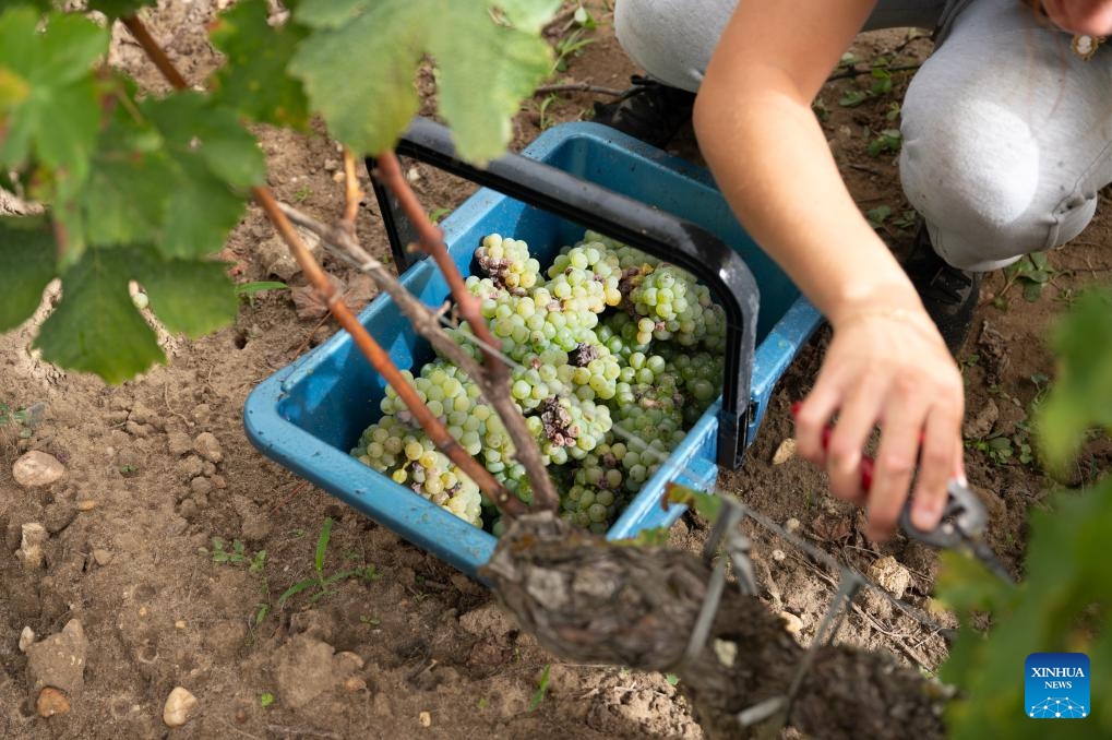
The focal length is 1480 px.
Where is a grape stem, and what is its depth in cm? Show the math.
Location: (341, 309)
Edge pixels: (131, 15), (510, 514)
Size in the image = sqrt((510 - 131)**2 + (514 - 15)**2) = 627 px
True size ~ 38.9 cm
Depth = focal length * true size / size in the image = 1480 * 38.9 / 627 = 91.8 cm
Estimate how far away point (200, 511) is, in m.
1.169
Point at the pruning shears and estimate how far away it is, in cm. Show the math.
Location: (952, 522)
Edge pixels: (792, 413), (1014, 580)
Size in the image = sqrt((1014 - 792)**2 + (580 - 413)**2) = 278 px
True size ~ 15.4 cm
Depth = focal length * true size / size in the image = 1480 * 15.4 / 278 = 82.0 cm
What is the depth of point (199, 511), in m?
1.169
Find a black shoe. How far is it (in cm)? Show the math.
Location: (943, 289)
Edge pixels: (917, 233), (964, 341)
Size in the image = sqrt((964 - 917)**2 + (341 - 233)**2) = 118 px
True size ~ 9.9 cm
Depth = focal length * true size / size in the image = 1480 * 9.9 / 118 = 124.2 cm
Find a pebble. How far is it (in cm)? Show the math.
Location: (58, 661)
Edge pixels: (36, 696), (80, 622)
Size in the image = sqrt((80 - 36)**2 + (696 - 622)**2) = 86 px
True size ~ 6.3 cm
Depth = focal length * true size / size in the image = 1480 * 6.3 / 86 = 108.4 cm
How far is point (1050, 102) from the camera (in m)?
1.088
